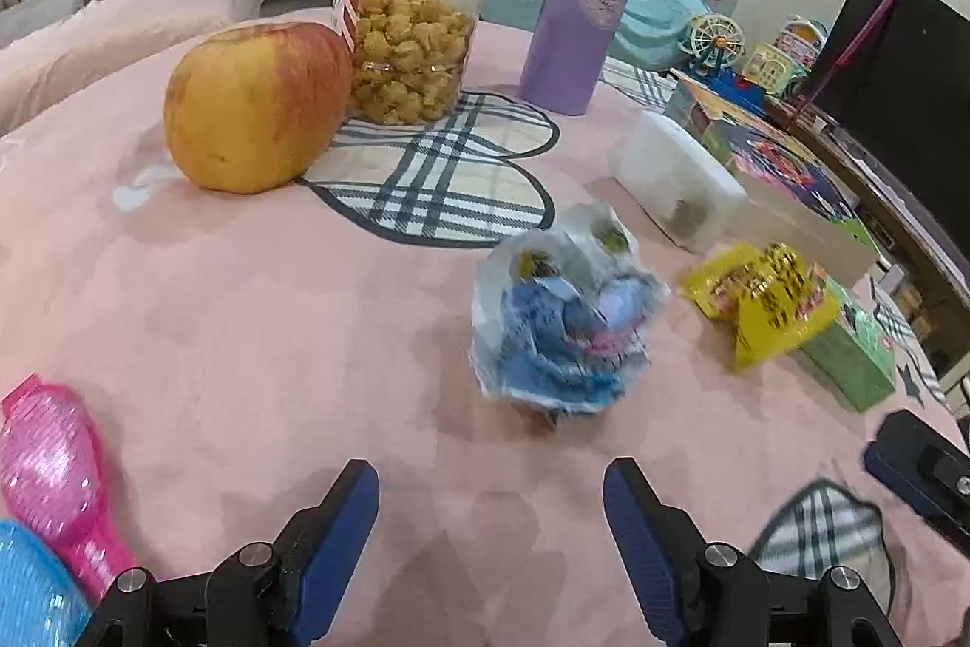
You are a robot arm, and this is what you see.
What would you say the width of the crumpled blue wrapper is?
Best guess: 6.2 centimetres.

